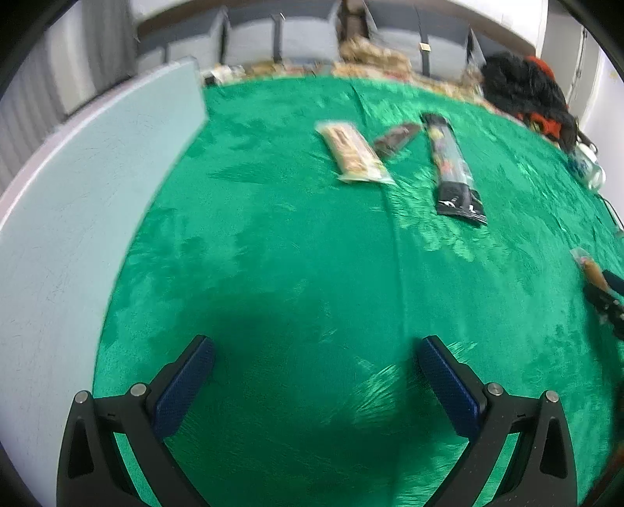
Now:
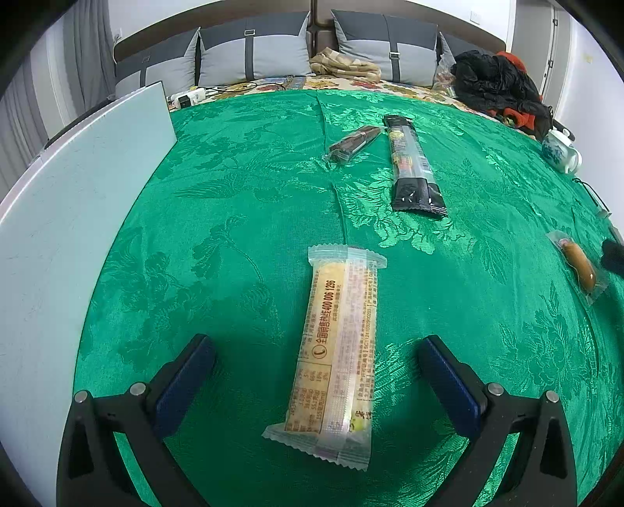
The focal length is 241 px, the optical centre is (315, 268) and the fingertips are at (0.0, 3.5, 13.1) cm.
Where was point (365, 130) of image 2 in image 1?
[407, 127]
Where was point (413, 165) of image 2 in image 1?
[455, 169]
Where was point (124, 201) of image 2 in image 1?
[153, 179]
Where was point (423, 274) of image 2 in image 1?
[464, 281]
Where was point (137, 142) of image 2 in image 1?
[168, 117]
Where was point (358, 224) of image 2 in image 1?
[406, 225]
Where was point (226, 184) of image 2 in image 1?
[265, 168]
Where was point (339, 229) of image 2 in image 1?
[387, 229]
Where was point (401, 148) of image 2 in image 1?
[442, 149]
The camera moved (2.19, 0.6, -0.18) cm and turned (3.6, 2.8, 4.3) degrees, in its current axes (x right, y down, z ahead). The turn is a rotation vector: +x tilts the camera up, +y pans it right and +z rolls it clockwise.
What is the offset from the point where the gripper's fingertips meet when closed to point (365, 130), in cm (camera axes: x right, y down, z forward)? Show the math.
In image 1: (407, 127)
Lens distortion: too large to triangulate
Estimated depth ≈ 23.2 cm
Right of the camera ≈ 5.5 cm
Down from the camera ≈ -15.3 cm
From the fingertips = (right, down, depth) - fingertips = (5.5, -15.3, 23.2) - (0.0, 3.5, 13.1) = (5.5, -18.8, 10.1) cm
If I closed now, would that point be between the fingertips? no
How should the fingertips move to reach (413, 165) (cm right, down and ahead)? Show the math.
In image 1: (455, 169)
Lens distortion: too large to triangulate
Estimated depth ≈ 19.0 cm
Right of the camera ≈ 8.9 cm
Down from the camera ≈ -9.2 cm
From the fingertips = (right, down, depth) - fingertips = (8.9, -9.2, 19.0) - (0.0, 3.5, 13.1) = (8.9, -12.7, 5.9) cm
If I closed now, would that point be between the fingertips? no
